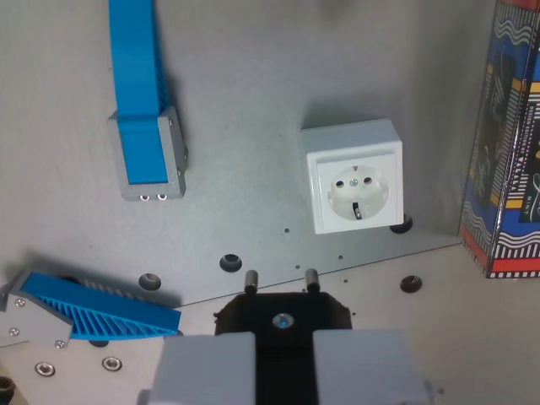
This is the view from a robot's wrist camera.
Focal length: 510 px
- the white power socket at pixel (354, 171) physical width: 6.0 centimetres
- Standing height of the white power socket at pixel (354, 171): 5.3 centimetres
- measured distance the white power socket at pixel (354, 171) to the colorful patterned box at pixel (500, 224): 10.0 centimetres
